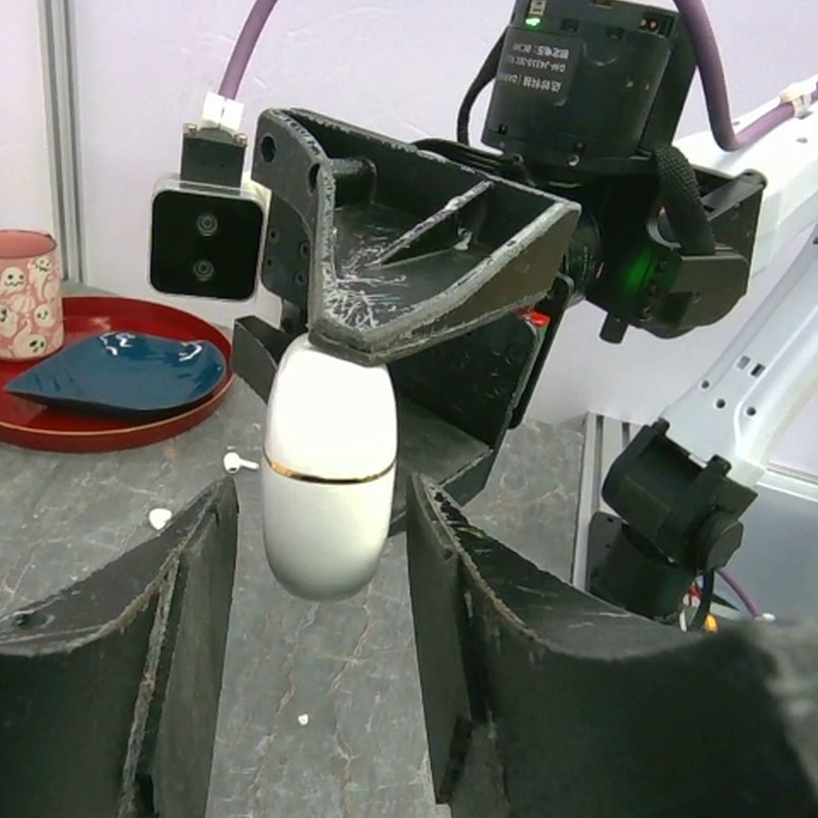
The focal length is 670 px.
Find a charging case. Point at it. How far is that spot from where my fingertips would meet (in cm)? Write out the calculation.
Where the fingertips would meet: at (323, 495), depth: about 14.9 cm
Charging case: at (325, 468), depth: about 10.8 cm
Forward = object depth - fingertip depth = 10.8 - 14.9 = -4.1 cm
Right of the fingertips: about 0.1 cm
Down from the fingertips: about -0.9 cm
Total distance = sqrt(forward^2 + right^2 + down^2) = sqrt((-4.1)^2 + 0.1^2 + (-0.9)^2) = 4.2 cm
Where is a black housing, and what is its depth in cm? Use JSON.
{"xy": [578, 75], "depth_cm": 21.8}
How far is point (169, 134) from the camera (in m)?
0.82
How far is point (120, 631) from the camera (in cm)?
7.0
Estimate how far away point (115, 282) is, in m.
0.95
